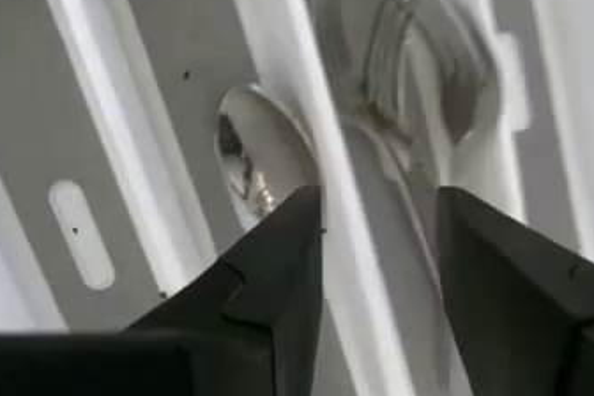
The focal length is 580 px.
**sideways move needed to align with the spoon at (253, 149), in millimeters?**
34 mm to the left

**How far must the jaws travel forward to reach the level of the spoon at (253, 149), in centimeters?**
8.1 cm

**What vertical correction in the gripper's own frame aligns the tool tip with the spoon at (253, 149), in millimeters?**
21 mm down

